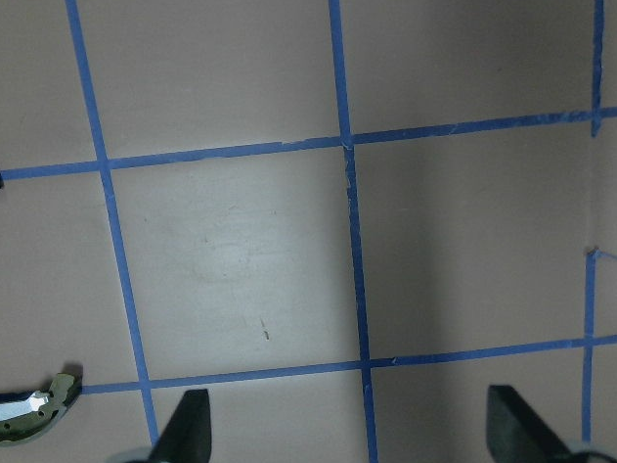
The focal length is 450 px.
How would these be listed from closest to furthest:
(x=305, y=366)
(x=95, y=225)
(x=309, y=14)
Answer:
(x=309, y=14) → (x=95, y=225) → (x=305, y=366)

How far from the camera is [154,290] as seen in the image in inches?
18.71

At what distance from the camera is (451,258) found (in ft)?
1.538

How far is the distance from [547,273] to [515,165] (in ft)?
0.392

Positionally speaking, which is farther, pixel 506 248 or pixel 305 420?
pixel 305 420

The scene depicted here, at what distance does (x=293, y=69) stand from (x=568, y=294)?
365 millimetres

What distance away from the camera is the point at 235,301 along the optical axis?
0.478 metres

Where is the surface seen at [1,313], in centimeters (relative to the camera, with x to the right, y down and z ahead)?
(-32.6, 8.7, 48.0)

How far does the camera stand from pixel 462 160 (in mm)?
448

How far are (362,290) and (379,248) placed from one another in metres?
0.049

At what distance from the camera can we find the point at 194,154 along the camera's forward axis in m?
0.447

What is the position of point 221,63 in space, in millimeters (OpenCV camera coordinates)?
(-82, -159, 429)

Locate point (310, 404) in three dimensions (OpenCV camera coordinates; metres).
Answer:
(0.002, 0.192, 0.503)

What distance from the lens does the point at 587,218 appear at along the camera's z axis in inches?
18.11

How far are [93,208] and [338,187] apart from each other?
0.813 feet

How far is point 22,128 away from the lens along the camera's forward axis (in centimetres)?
44.1

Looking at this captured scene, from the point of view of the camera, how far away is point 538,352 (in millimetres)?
490

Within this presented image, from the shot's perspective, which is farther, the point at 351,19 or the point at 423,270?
the point at 423,270

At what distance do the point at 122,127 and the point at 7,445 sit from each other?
361 mm

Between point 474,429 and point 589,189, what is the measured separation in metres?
0.287

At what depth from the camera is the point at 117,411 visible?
0.504 metres

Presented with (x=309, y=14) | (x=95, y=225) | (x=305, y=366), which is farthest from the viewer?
(x=305, y=366)
